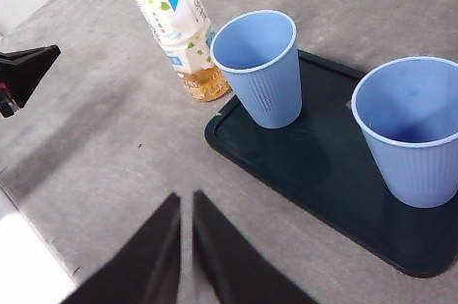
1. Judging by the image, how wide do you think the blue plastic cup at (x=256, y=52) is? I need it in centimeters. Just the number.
7.3
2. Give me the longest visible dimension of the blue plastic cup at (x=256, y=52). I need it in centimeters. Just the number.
11.8
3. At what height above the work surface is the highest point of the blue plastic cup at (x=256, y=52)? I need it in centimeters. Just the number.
10.6
